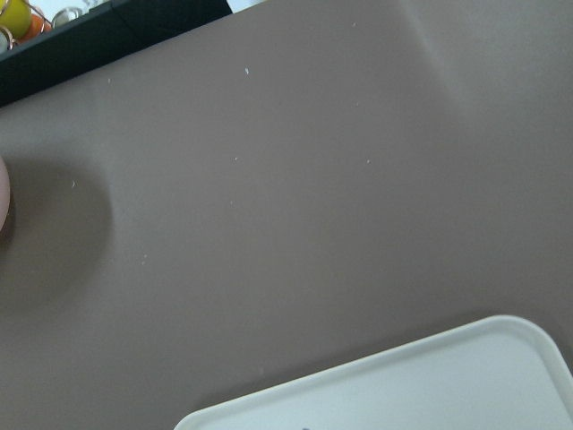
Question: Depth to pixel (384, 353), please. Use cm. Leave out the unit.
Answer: 31.8

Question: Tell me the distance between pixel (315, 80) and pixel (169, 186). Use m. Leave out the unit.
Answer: 0.175

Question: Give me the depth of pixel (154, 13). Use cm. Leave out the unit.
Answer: 42.4

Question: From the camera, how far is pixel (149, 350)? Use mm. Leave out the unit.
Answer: 370

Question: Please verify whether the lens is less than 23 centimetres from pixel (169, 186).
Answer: no

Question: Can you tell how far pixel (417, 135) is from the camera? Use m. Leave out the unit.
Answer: 0.360

